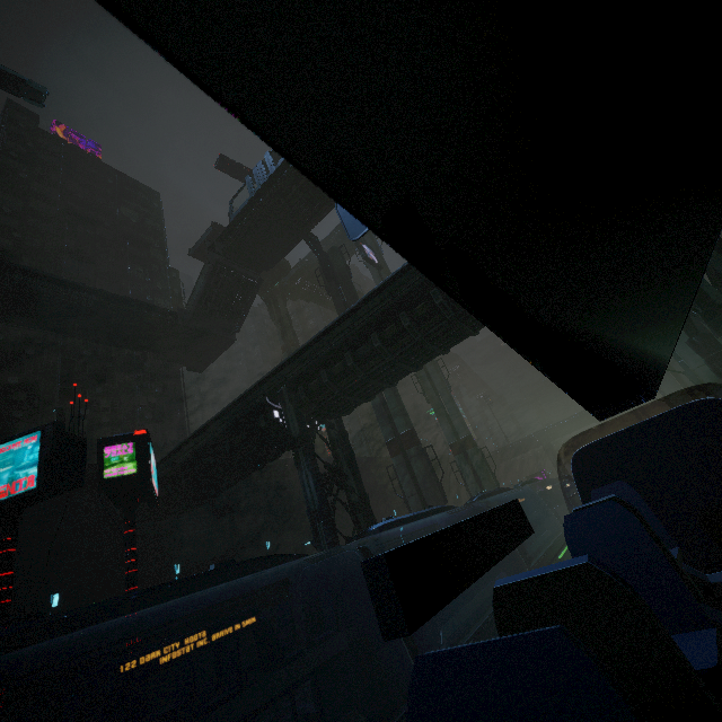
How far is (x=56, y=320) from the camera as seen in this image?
87.6 ft

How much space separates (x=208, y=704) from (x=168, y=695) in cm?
1917

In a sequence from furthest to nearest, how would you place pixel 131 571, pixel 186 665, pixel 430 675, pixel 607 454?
pixel 131 571, pixel 186 665, pixel 607 454, pixel 430 675

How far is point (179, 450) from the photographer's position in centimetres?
1877

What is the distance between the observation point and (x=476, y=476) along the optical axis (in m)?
30.0

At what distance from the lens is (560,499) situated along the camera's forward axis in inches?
956

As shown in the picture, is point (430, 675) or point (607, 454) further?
point (607, 454)

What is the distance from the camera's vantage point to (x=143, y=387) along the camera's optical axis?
35.4 meters

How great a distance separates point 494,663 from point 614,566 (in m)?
2.07

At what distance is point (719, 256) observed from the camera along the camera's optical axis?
8.32 meters

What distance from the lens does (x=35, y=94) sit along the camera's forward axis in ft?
96.3

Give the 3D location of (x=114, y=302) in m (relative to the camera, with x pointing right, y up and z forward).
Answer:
(-18.86, 4.45, 27.62)

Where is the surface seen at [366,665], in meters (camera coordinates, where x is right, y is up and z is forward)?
(0.10, -6.08, 7.22)

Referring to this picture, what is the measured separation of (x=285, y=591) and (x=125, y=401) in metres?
24.0

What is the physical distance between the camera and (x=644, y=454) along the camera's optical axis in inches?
184

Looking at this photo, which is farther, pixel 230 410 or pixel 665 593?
pixel 230 410

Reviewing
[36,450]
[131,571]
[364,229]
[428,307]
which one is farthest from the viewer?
[428,307]

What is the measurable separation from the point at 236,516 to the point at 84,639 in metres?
9.77

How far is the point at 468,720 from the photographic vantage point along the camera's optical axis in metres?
0.67

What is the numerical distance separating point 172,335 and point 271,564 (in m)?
30.0

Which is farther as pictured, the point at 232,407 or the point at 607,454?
the point at 232,407

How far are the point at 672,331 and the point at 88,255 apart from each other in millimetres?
49183

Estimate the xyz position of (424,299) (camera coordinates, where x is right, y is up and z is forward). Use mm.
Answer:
(2229, 2150, 12625)
